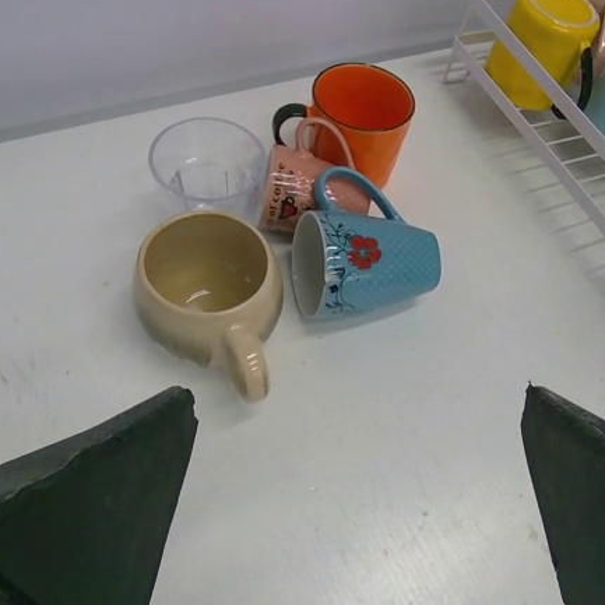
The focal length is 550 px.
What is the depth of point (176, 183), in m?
0.425
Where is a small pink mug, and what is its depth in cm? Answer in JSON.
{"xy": [295, 171], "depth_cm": 43.3}
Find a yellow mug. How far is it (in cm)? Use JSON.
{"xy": [556, 24], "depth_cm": 48.8}
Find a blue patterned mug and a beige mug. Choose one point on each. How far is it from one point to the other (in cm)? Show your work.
Blue patterned mug: pixel (354, 263), depth ≈ 39.0 cm
Beige mug: pixel (208, 294), depth ≈ 42.4 cm
Offset in the image plane ≈ 11.4 cm
Depth offset = 42.4 − 39.0 = 3.4 cm
Straight-line distance = √(offset in the image plane² + depth offset²) = √(11.4² + 3.4²) = 11.9 cm
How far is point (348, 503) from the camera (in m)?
0.384
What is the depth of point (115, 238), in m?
0.453
